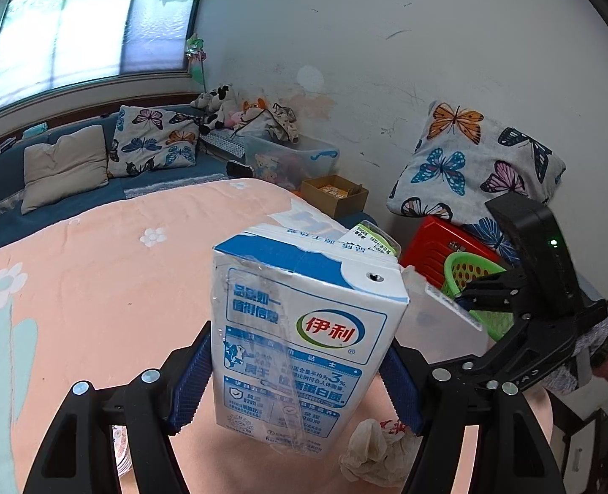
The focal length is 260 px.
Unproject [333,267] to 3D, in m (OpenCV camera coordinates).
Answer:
(0.010, 0.006, 0.084)

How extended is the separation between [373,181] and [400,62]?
58.8 centimetres

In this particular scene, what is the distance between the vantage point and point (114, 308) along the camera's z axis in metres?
0.207

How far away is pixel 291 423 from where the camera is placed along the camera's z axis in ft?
0.313

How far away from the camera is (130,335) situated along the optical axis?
0.190 m

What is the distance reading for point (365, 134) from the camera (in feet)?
3.658

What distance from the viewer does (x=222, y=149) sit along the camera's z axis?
58.34 inches

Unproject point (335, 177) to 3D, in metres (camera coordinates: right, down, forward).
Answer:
(0.161, -0.355, 1.287)

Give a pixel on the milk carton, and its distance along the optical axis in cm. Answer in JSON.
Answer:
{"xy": [302, 346], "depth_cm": 8.3}

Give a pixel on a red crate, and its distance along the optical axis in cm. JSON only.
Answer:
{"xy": [441, 245], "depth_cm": 71.1}

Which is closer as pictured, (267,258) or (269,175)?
(267,258)

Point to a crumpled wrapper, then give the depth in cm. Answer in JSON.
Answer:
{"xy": [374, 448], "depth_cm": 11.9}

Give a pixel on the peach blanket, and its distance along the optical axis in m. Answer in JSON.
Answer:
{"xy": [83, 291], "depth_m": 0.209}

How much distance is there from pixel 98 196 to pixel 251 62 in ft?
4.203

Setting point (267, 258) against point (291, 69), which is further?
point (291, 69)

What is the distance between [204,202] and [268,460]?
388mm

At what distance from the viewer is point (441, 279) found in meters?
0.726

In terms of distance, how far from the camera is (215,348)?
0.298 ft

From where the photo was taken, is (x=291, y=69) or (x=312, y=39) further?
(x=291, y=69)

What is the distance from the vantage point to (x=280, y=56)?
125.8cm

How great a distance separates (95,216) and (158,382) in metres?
0.398
